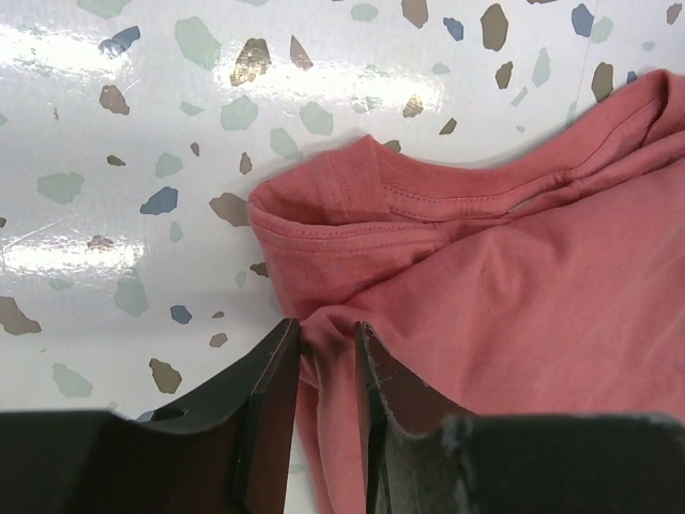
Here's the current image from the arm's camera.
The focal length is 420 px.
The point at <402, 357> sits 0.170 m from the camera.
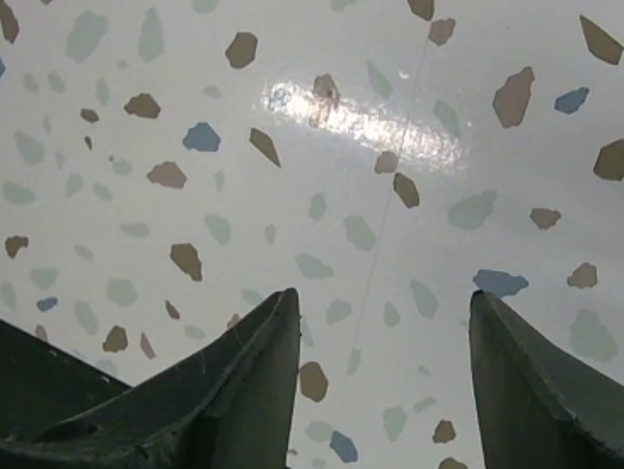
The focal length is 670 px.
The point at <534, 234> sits 0.226 m from the camera.
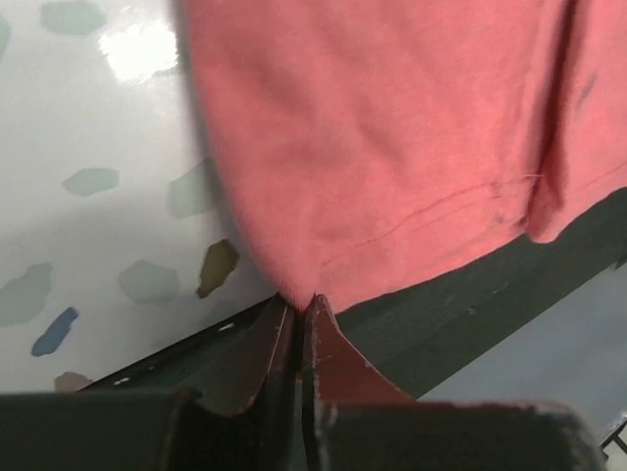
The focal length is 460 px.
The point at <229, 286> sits 0.146 m from the camera.
